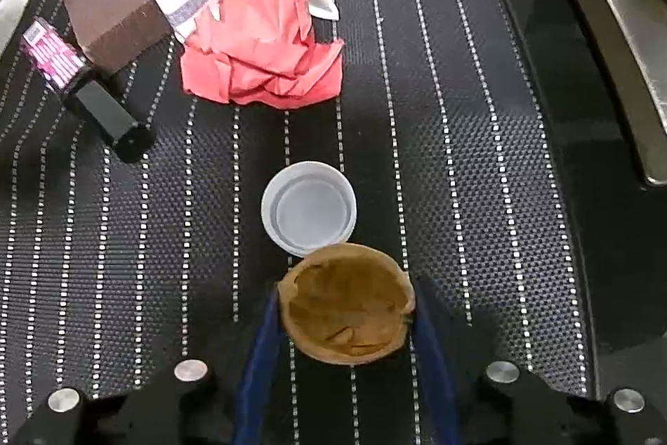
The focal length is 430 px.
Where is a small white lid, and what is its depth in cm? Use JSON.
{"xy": [309, 209], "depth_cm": 14.6}
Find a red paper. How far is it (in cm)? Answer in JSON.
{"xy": [262, 53], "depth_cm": 14.1}
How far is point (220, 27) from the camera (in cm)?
13.3
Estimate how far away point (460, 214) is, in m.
0.151
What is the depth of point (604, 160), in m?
0.149
